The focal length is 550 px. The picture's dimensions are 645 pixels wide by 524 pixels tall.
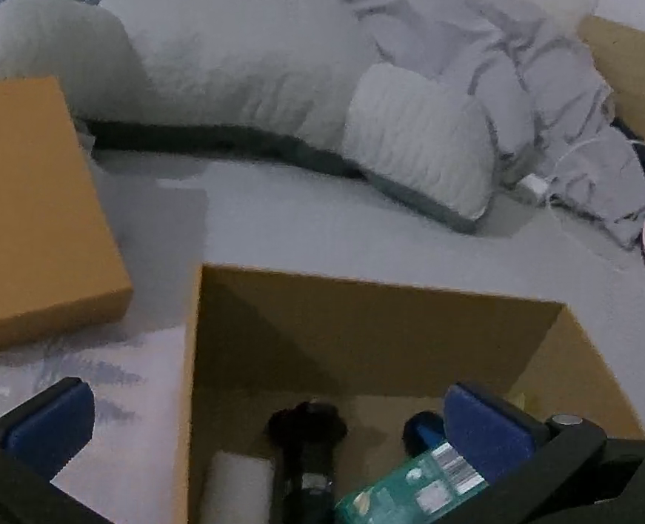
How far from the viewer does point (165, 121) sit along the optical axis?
28.42 inches

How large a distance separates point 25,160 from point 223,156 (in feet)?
1.35

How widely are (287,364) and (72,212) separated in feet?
0.71

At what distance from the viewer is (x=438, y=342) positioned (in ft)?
1.37

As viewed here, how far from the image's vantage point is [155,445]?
353 mm

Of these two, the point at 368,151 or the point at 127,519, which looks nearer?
the point at 127,519

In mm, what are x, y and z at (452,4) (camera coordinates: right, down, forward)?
(295, -559, 1099)

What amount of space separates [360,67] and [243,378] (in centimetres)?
53.1

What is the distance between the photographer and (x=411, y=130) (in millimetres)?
745

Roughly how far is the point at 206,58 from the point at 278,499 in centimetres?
56.9

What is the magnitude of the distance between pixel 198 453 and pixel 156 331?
135 mm

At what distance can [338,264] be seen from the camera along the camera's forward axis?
0.62 meters

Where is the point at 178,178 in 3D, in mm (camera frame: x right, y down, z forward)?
(-191, -111, 714)

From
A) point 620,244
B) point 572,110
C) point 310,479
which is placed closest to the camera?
point 310,479

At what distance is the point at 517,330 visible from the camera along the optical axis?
1.390 ft

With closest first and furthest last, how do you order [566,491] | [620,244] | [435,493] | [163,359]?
[566,491], [435,493], [163,359], [620,244]

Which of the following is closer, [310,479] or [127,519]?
[127,519]

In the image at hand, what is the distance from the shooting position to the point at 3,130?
1.398 ft

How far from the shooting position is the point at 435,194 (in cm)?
75.5

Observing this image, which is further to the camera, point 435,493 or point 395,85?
point 395,85

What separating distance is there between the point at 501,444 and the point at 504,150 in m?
0.91

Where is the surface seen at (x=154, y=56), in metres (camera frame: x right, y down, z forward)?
(-0.218, -0.271, 0.669)

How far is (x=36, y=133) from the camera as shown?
442mm
